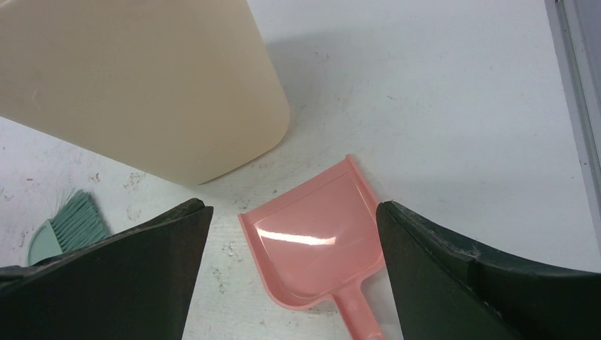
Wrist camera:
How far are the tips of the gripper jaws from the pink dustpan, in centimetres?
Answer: 19 cm
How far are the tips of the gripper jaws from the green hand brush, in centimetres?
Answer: 40 cm
